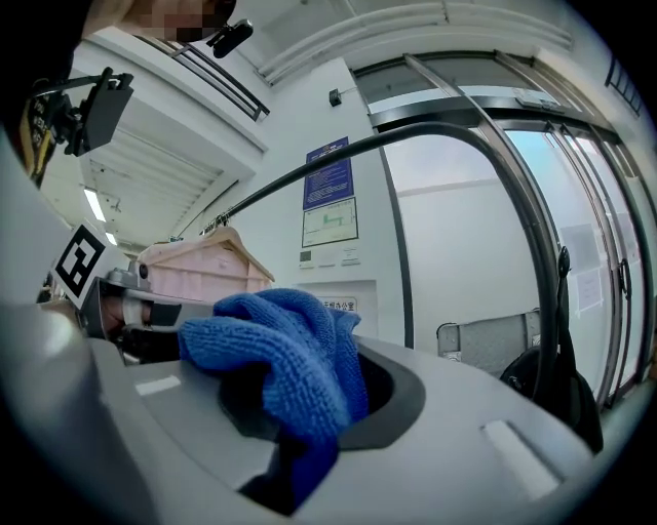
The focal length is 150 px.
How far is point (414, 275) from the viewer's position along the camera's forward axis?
2.587 ft

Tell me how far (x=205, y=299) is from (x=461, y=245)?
1139 mm

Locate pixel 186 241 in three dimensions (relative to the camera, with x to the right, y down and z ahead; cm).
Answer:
(-36.2, -4.7, 31.4)

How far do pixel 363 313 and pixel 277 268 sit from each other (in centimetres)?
51.5

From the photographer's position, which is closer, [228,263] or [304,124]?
[228,263]

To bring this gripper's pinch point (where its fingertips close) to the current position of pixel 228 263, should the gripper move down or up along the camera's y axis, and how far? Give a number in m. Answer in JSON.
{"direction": "up", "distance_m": 0.043}

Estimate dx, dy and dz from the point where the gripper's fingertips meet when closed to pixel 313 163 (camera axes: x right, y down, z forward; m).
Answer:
(-0.023, -0.256, 0.189)

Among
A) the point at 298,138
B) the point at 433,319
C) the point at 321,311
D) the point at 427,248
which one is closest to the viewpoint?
the point at 321,311

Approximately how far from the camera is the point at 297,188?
88.9 centimetres

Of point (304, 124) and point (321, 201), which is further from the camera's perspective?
point (304, 124)

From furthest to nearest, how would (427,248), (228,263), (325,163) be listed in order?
1. (427,248)
2. (228,263)
3. (325,163)

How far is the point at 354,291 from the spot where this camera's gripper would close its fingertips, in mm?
551

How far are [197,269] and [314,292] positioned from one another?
50.0cm

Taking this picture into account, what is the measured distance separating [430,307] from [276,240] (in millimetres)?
935

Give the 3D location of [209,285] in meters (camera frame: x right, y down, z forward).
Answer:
(-0.338, 0.074, 0.379)

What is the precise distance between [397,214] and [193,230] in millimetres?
2812

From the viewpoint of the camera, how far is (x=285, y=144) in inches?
43.41

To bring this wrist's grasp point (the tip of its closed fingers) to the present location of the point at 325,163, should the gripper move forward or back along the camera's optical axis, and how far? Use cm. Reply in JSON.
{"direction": "forward", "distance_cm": 18.1}

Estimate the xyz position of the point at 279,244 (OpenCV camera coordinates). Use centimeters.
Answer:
(-27.5, -8.7, 86.3)

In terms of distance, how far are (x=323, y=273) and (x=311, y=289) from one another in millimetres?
116

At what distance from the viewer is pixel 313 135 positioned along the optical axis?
3.087ft

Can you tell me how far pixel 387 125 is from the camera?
97.2 cm

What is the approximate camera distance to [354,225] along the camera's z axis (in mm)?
658

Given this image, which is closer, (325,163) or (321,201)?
(325,163)

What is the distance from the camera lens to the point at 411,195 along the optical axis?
0.894 m

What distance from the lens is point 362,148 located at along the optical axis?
25.0cm

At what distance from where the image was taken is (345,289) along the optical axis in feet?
2.155
